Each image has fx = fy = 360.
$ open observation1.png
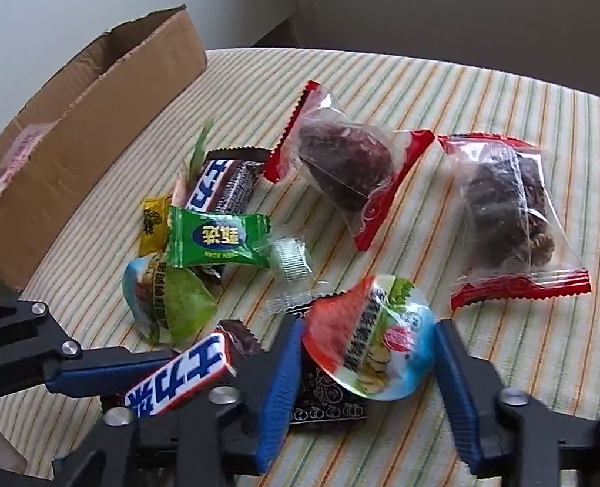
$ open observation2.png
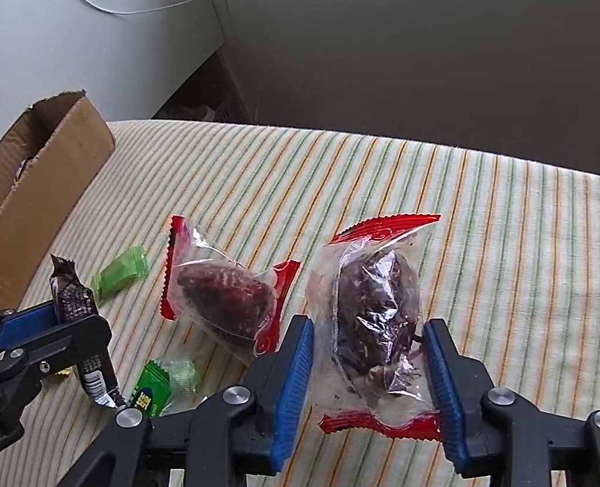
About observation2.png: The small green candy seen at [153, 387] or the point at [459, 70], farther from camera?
The point at [459, 70]

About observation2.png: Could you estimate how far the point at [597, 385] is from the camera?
109 millimetres

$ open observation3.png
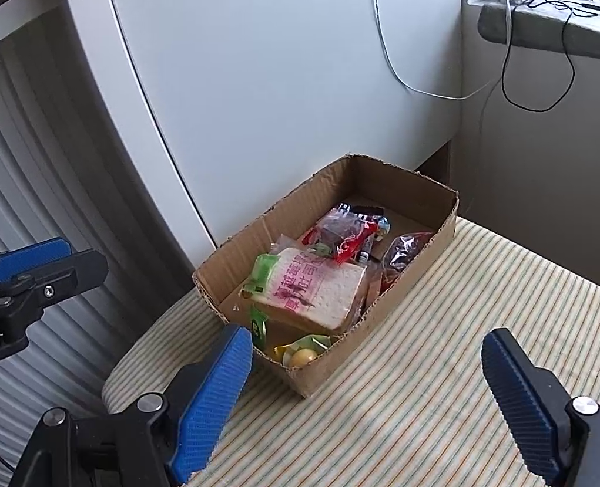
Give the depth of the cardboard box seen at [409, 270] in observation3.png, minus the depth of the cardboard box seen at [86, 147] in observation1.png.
98 millimetres

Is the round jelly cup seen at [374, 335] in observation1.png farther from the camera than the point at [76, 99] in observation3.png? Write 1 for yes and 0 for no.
0

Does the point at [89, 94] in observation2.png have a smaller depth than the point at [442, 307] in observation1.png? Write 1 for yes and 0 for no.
0

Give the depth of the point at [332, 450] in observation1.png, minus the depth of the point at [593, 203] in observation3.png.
-456 millimetres

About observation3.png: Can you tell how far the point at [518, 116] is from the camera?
605 millimetres

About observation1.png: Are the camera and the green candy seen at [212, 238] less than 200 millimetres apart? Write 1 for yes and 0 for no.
1

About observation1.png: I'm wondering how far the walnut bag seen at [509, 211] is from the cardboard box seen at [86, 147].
260 millimetres

